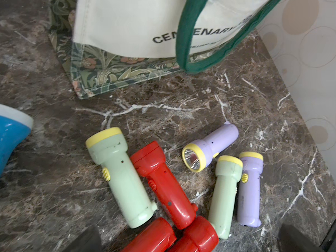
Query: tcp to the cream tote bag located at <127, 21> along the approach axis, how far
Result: 5.9in.
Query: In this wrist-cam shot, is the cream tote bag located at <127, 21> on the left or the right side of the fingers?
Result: Left.
